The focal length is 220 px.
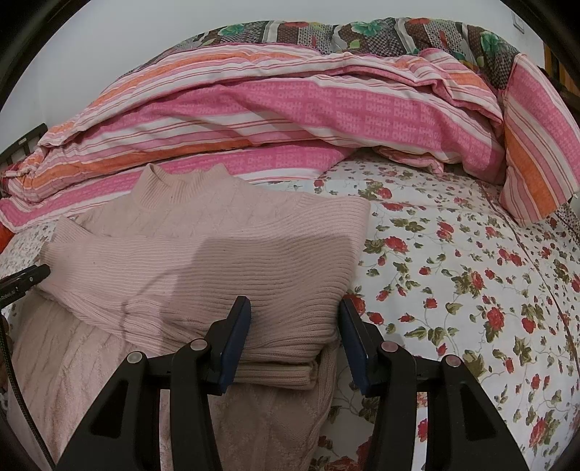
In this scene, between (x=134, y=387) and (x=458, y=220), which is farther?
(x=458, y=220)

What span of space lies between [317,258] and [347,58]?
0.992 ft

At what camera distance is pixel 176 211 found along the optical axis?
0.725ft

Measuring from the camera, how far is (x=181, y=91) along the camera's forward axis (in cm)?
24.2

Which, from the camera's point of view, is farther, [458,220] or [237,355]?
[458,220]

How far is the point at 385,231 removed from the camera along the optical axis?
0.191 m

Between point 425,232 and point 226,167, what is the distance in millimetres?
261

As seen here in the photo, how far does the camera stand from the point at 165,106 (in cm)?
25.1

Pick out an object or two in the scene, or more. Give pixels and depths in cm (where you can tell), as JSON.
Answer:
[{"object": "striped pillow", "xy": [536, 145]}, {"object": "sweater", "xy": [224, 261], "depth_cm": 14.8}]

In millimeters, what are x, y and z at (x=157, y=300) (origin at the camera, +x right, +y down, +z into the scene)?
(-88, 35, 121)

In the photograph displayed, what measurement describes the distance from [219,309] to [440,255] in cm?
17.7

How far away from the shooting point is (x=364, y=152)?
351mm

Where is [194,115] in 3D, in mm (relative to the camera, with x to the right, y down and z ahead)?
(-144, -191, 259)

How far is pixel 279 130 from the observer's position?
0.926ft

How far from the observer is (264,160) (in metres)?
0.289

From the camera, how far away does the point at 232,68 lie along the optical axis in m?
0.232

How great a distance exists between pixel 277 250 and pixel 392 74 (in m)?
0.298

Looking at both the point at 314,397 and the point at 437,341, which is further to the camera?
the point at 437,341
